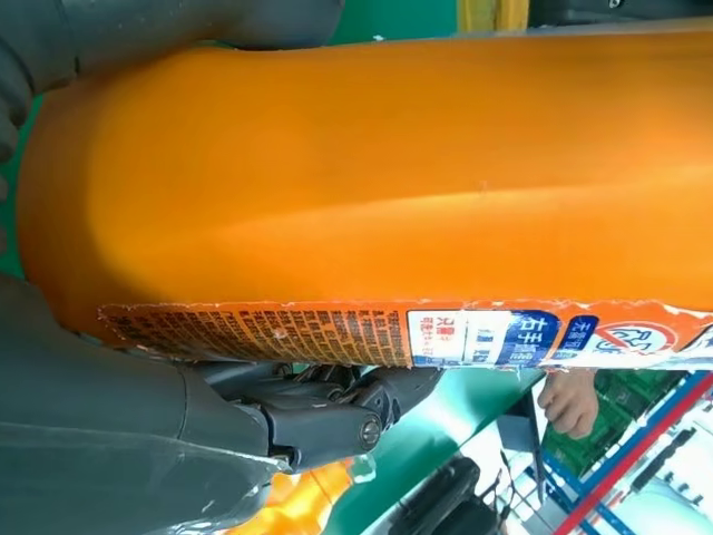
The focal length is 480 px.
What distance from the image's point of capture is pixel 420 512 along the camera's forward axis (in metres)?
0.755

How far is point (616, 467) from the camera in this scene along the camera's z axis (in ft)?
6.958

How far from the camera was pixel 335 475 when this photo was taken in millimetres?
446

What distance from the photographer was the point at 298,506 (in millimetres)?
420

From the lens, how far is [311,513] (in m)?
0.427

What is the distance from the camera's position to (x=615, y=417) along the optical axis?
2281mm
